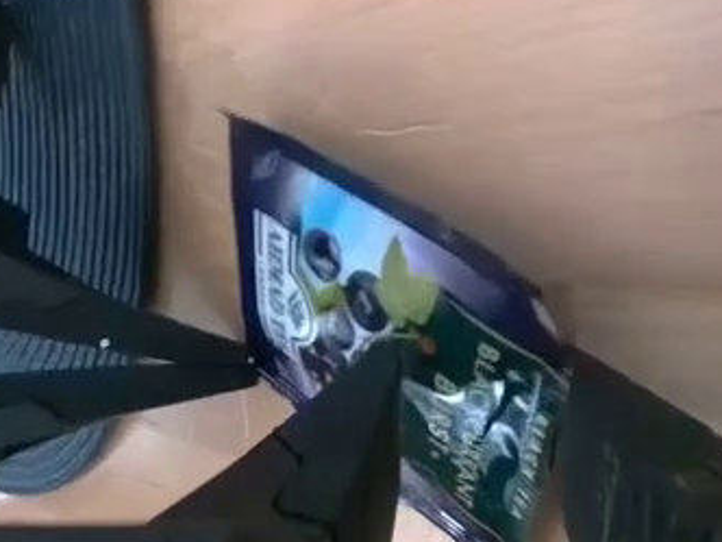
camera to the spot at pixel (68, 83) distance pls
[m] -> 0.18 m
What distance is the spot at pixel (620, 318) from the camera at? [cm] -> 9 cm
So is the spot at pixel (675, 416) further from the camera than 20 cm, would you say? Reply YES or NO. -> NO
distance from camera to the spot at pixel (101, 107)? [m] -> 0.17 m
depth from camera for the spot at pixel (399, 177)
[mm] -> 113 mm
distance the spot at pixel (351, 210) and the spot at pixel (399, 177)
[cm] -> 1 cm
